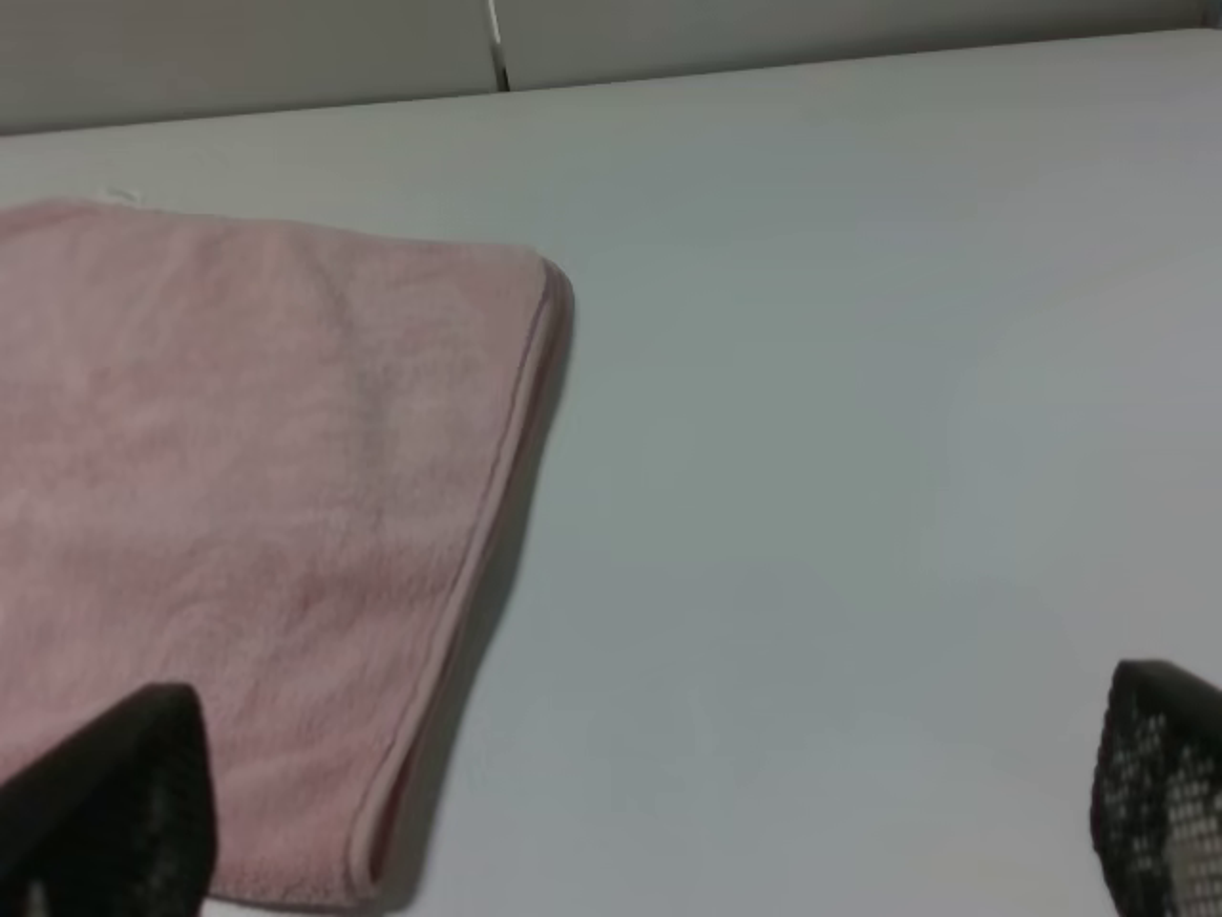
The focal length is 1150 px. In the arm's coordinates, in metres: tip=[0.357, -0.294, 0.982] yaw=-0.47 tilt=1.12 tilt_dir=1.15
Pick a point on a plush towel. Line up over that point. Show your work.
Plush towel: pixel (264, 419)
Where the gripper would land: below the image
Offset right in the image ≈ -0.177 m
Offset up in the image ≈ 0.290 m
Image right, in the arm's axes = (cos(yaw), sin(yaw)) = (cos(-0.47), sin(-0.47)) = (0.892, -0.453)
Image up, in the arm's axes = (-sin(yaw), cos(yaw)) = (0.453, 0.892)
Move = offset right × image right + offset up × image up = -0.177 × (0.892, -0.453) + 0.290 × (0.453, 0.892) = (-0.027, 0.339) m
Target = tip + move = (0.357, -0.294) + (-0.027, 0.339) = (0.330, 0.045) m
Length of the move = √((-0.027)² + 0.339²) = 0.340 m
Lined up before the move (within 0.02 m)? 0.340 ≥ 0.02, so no
